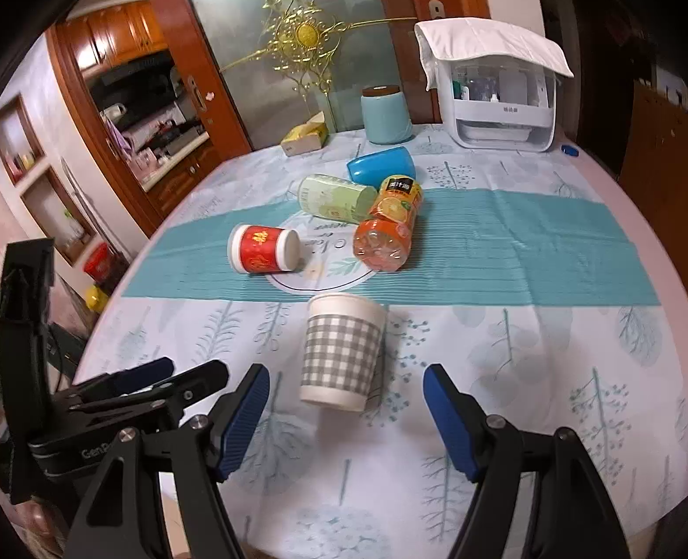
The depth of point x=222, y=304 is 13.5 in.
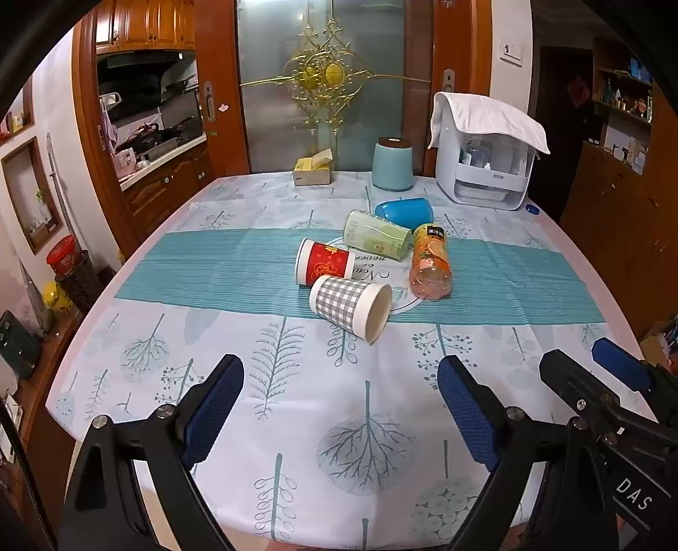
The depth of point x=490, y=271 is 16.4 in.
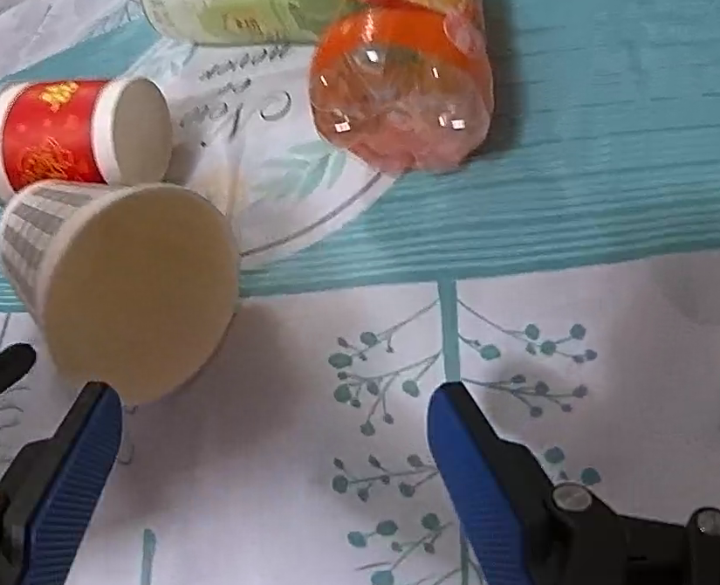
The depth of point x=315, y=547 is 5.8 in.
